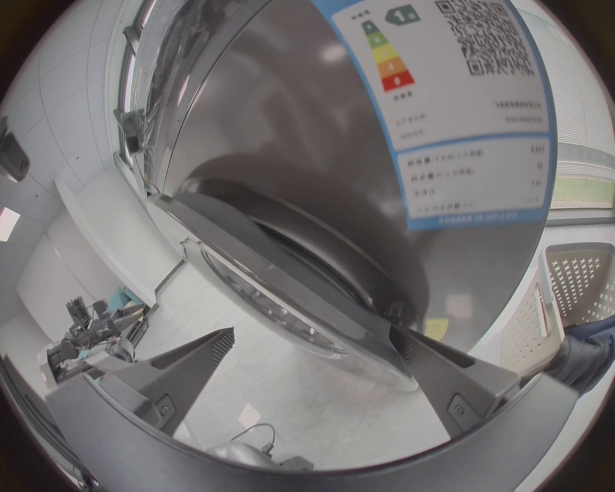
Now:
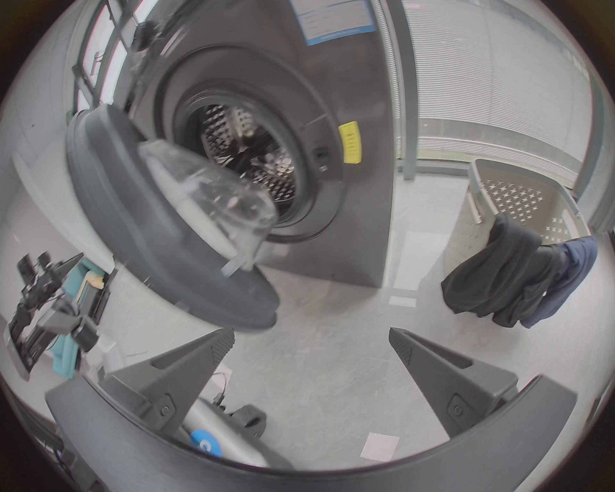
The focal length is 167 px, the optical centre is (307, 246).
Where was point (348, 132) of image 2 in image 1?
[436, 324]
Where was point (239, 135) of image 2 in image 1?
hidden
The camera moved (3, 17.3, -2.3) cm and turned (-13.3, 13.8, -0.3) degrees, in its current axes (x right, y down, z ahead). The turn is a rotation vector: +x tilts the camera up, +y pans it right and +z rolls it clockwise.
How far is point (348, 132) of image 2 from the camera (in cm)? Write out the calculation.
In image 1: (436, 324)
Lens distortion: too large to triangulate
Depth ≈ 17.3 cm
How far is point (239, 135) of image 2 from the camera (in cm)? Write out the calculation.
In image 1: hidden, so can't triangulate
Depth ≈ 54.3 cm
